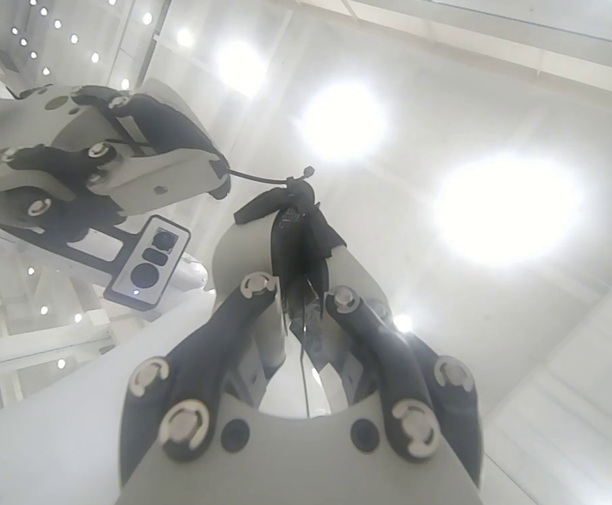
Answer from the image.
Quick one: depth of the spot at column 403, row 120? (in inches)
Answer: I'd say 93.5 inches.
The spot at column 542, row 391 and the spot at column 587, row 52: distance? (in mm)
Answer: I'd say 1884 millimeters.
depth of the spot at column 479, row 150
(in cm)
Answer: The depth is 207.7 centimeters.
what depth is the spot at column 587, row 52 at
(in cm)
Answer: About 138.7 centimeters.
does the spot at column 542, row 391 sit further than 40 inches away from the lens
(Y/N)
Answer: Y
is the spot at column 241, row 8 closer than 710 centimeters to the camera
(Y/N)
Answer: Y
